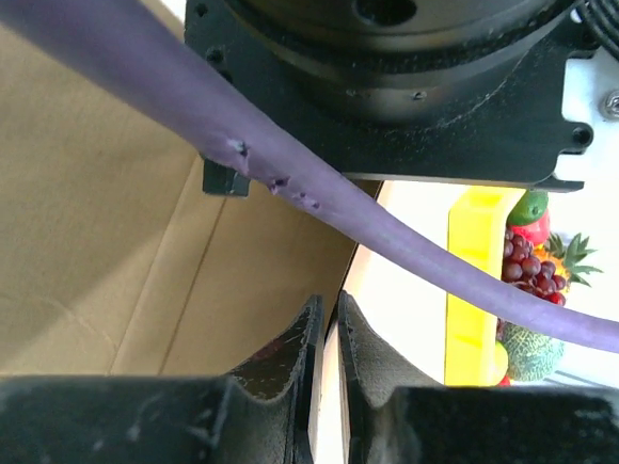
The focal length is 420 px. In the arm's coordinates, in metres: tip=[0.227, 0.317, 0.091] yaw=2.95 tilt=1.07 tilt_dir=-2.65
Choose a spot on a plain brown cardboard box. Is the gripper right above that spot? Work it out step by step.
Plain brown cardboard box: pixel (139, 274)
Spot straight below the gripper: (184, 264)
Offset right in the image ~ -0.022 m
Offset up in the image ~ 0.001 m
Image right, in the arm's axes = (cos(yaw), sin(yaw)) = (cos(2.95), sin(2.95)) = (-0.982, 0.190)
Image up, in the arm's axes = (-sin(yaw), cos(yaw)) = (-0.190, -0.982)
Move = offset right * image right + offset up * image up = -0.022 * (-0.982, 0.190) + 0.001 * (-0.190, -0.982) = (0.021, -0.005) m
Target = tip + move = (0.227, 0.317) + (0.021, -0.005) = (0.248, 0.312) m
Length of the move = sqrt(0.021**2 + (-0.005)**2) = 0.022 m
Lined up (within 0.02 m)? 0.022 >= 0.02, so no
